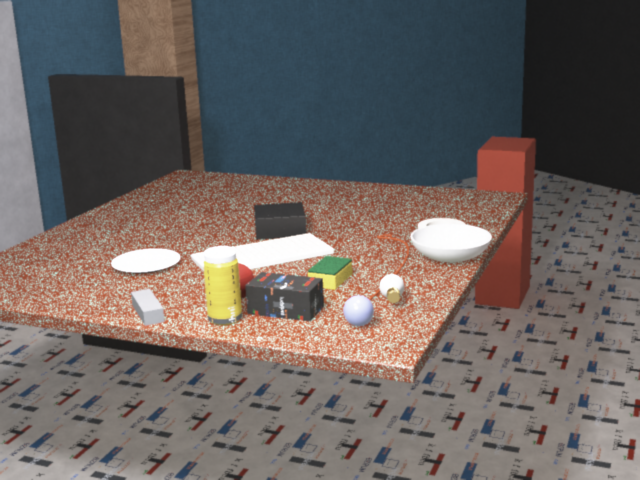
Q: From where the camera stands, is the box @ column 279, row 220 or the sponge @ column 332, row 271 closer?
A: sponge
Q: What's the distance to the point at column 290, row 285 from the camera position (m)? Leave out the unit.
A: 1.72
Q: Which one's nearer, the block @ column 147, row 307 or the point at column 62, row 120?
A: block @ column 147, row 307
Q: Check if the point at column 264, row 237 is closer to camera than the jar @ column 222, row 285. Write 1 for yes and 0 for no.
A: 0
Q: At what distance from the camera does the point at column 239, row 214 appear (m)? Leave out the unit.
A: 2.40
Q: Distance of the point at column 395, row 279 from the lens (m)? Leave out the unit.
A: 1.78
